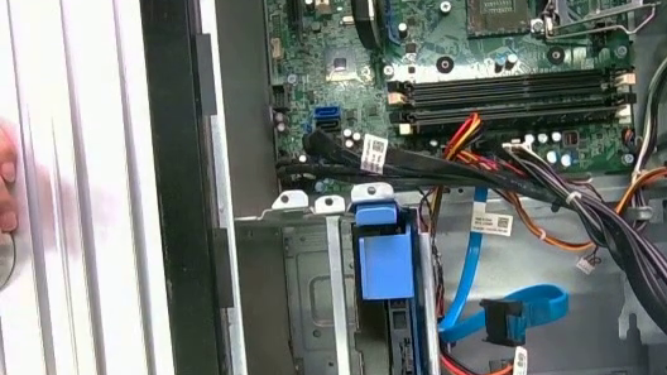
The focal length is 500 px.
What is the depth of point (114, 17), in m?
0.365
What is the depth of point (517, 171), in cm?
28.6
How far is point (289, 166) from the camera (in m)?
0.307
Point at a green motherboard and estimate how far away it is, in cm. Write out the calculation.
Position in the image: (459, 4)
Edges: (269, 57), (630, 57)
Size in the image = 630 - 269 = 361 px
Real size ≈ 24.3 cm
Depth = focal length × real size / size in the image = 500 × 24.3 / 361 = 33.7 cm
